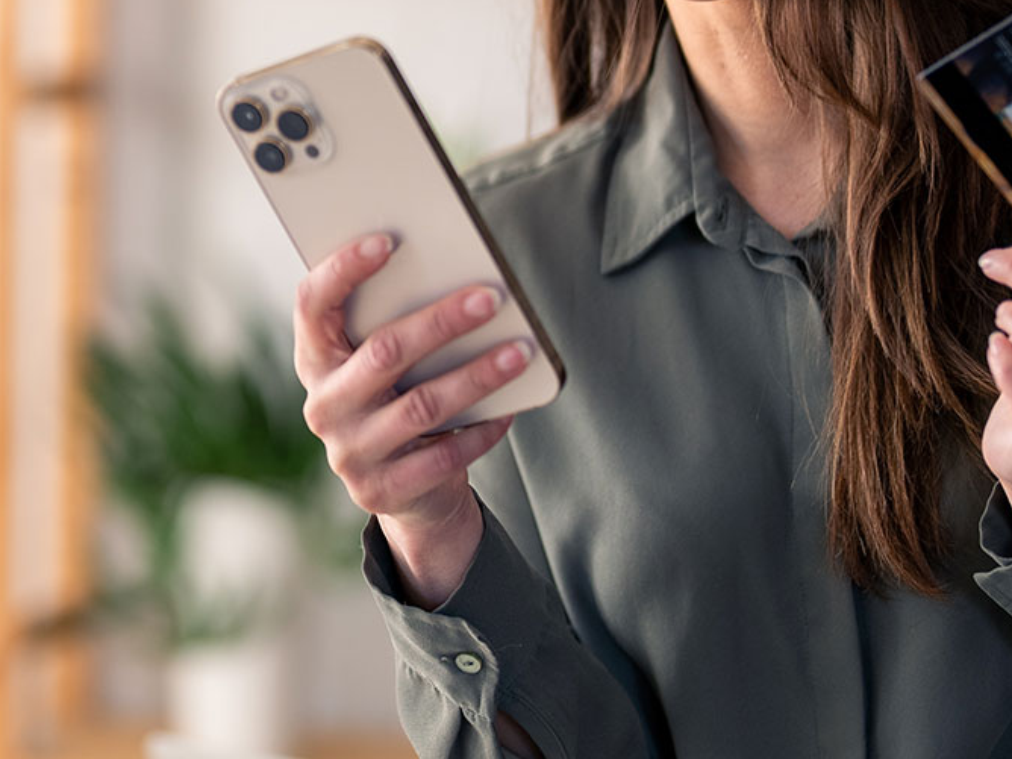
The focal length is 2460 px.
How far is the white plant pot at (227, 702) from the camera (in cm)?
299.4
